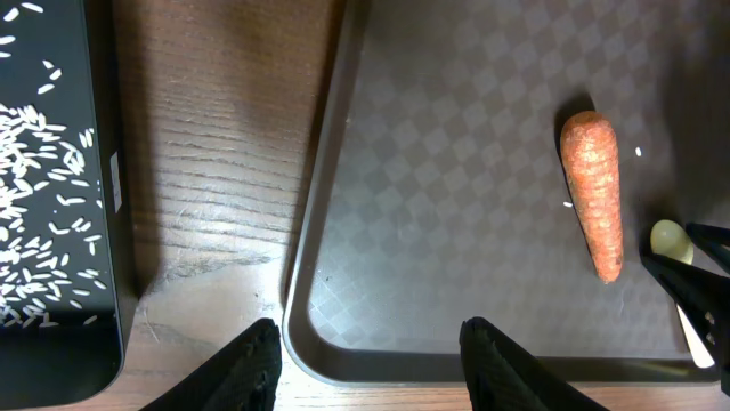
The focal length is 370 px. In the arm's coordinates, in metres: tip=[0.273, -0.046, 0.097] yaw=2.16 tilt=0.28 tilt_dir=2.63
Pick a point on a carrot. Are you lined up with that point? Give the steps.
Carrot: pixel (589, 148)
Spot straight below the gripper: (315, 209)
Gap right in the image ≈ 0.138 m
Gap up in the image ≈ 0.030 m
Image right, in the arm's axes = (cos(yaw), sin(yaw)) = (cos(2.16), sin(2.16)) = (-0.556, 0.831)
Image up, in the arm's axes = (-sin(yaw), cos(yaw)) = (-0.831, -0.556)
Move = gap right × image right + gap up × image up = 0.138 × (-0.556, 0.831) + 0.030 × (-0.831, -0.556) = (-0.102, 0.098) m
New position = tip + move = (0.273, -0.046) + (-0.102, 0.098) = (0.171, 0.052) m
Length of the move = √((-0.102)² + 0.098²) = 0.141 m
Lined up (within 0.02 m)? 0.141 ≥ 0.02, so no
